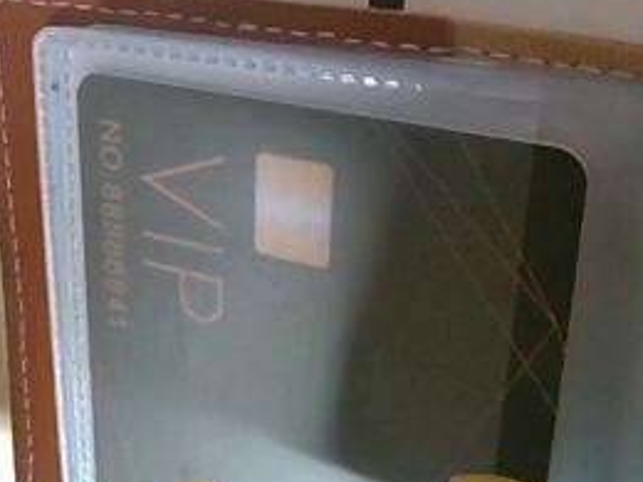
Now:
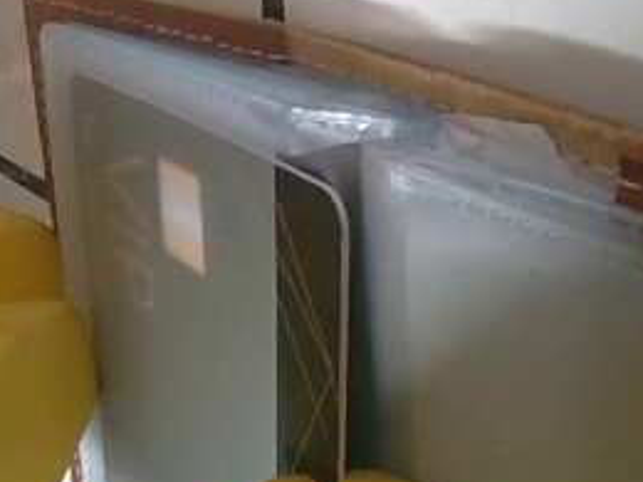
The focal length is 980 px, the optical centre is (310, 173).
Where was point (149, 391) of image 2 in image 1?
[182, 408]
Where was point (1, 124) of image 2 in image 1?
out of view
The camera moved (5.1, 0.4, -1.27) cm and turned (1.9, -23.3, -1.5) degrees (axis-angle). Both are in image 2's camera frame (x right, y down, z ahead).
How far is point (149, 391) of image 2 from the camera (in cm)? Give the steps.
Match in image 1: (182, 408)
Lens distortion: small
Without the rotation = (182, 408) rotated by (-1.9, 23.3, 1.5) degrees = (582, 452)
Disparity in x = 582 - 149 = 433 px
Pixels from centre = 582 - 310 = 272 px
Depth = (focal length · move right - pixels from centre · move ahead) / disparity = (980 · 5.1 - 272 · (-1.27)) / 433 = (4998 - (-345.44)) / 433 = 5343.44 / 433 = 12.3 cm
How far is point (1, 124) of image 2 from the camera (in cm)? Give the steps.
Match in image 1: out of view, so can't triangulate
Depth ≈ 17.7 cm
